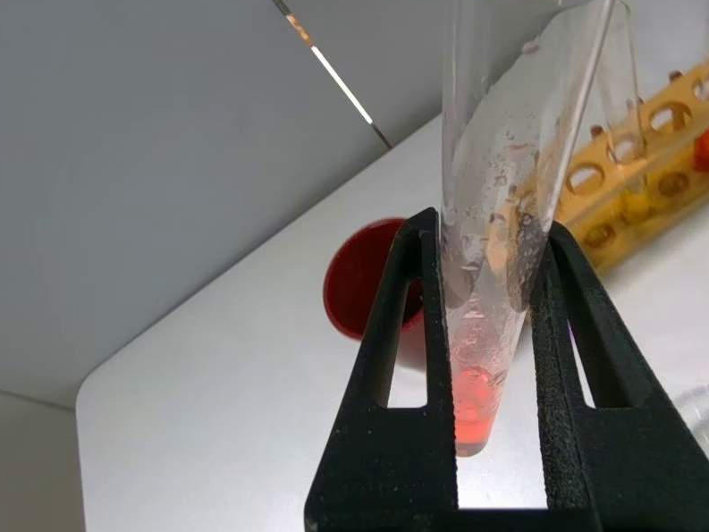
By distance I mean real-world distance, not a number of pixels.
What is the distance between the spot at (399, 163) and the spot at (63, 359), measured point to point? 365 mm
Quick one: depth of the spot at (399, 163)? 508 mm
If you measured straight from the spot at (179, 185) to the spot at (666, 445) with a ruler, what would you get? 458 mm
Which is farther from the spot the photo was taken from, the spot at (666, 445) or the spot at (179, 185)? the spot at (179, 185)
Check: the spot at (275, 403) nearer than 790 mm to camera? (yes/no) yes
the depth at the spot at (63, 359)? 580 mm
